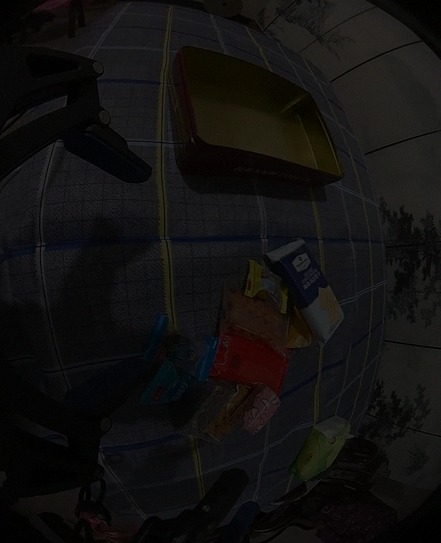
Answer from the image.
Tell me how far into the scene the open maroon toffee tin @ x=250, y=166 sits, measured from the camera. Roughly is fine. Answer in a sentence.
The camera sees the open maroon toffee tin @ x=250, y=166 at a depth of 0.19 m.
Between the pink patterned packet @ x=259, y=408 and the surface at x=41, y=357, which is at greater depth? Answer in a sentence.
Measured from the camera, the farther of the pink patterned packet @ x=259, y=408 and the surface at x=41, y=357 is the pink patterned packet @ x=259, y=408.
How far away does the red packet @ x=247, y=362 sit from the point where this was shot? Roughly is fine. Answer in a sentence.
From where the picture was taken, the red packet @ x=247, y=362 is about 0.19 m away.
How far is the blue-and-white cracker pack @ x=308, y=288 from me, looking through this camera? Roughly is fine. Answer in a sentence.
Along the camera's viewing axis, the blue-and-white cracker pack @ x=308, y=288 is 0.21 m out.
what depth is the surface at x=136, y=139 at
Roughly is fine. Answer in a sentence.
The camera is separated from the surface at x=136, y=139 by 0.17 m.
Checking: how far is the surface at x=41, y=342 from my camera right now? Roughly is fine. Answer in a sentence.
The camera's distance to the surface at x=41, y=342 comes out to 0.12 m.
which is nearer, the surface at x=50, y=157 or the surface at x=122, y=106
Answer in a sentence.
In the depth comparison of the surface at x=50, y=157 and the surface at x=122, y=106, the closer one is the surface at x=50, y=157.
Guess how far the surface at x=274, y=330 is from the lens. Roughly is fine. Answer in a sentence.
The distance between the lens and the surface at x=274, y=330 is 0.20 m.
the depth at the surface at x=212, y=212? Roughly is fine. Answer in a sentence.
The surface at x=212, y=212 is at a depth of 0.20 m.
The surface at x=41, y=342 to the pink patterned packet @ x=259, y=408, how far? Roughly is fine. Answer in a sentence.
A straight line from the surface at x=41, y=342 to the pink patterned packet @ x=259, y=408 would be 0.21 m long.
